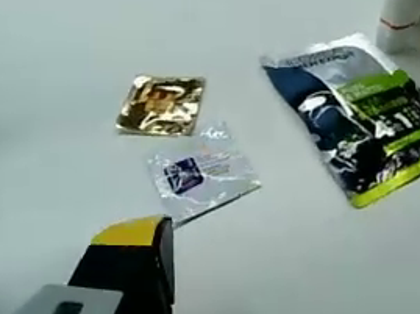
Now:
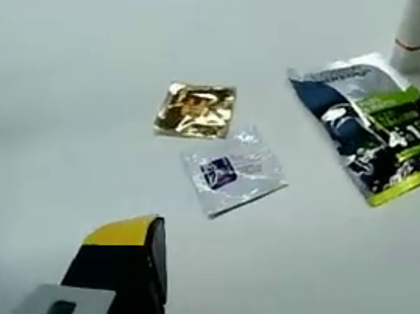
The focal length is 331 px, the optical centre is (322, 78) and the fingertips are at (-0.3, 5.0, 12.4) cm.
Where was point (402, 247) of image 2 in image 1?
[391, 253]
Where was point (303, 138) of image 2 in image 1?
[279, 132]
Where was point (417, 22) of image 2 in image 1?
[404, 0]
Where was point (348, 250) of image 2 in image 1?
[331, 259]
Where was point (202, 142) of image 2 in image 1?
[166, 141]
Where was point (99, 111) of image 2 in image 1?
[63, 111]
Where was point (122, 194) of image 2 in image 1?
[92, 199]
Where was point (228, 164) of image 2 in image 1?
[193, 165]
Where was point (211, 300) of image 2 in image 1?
[193, 309]
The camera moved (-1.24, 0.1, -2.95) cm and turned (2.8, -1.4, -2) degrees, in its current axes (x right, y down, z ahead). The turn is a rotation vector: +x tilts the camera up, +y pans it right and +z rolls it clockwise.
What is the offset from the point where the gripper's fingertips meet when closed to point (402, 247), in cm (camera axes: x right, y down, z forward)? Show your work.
In image 1: (391, 253)
Lens distortion: large, but it mostly cancels out here
Corrected for the turn = (391, 253) rotated by (-2.8, 1.4, 2) degrees = (395, 278)
Disparity in y = 278 - 247 = 31 px
Pixels from centre = 278 - 78 = 200 px
Depth = (focal length * move down - pixels from centre * move ahead) / disparity = (331 * 0.1 - 200 * (-2.95)) / 31 = (33.1 - (-590)) / 31 = 623.1 / 31 = 20.1 cm
Right of the camera ≈ 5.4 cm
Down from the camera ≈ 11.5 cm
Offset = (right, down, depth) - fingertips = (5.4, 11.5, 20.1) - (-0.3, 5.0, 12.4) = (5.7, 6.5, 7.7) cm
Between the fingers? no
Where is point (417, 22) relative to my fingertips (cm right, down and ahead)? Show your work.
In image 1: (404, 0)
Lens distortion: small
Corrected for the turn = (404, 0) rotated by (-2.8, 1.4, 2) degrees = (414, 19)
Disparity in x = 414 - 417 = -3 px, too small to triangulate
Depth by eye ≈ 32.7 cm
Right of the camera ≈ 9.8 cm
Down from the camera ≈ -5.8 cm
Offset = (right, down, depth) - fingertips = (9.8, -5.8, 32.7) - (-0.3, 5.0, 12.4) = (10.1, -10.8, 20.3) cm
Between the fingers? no
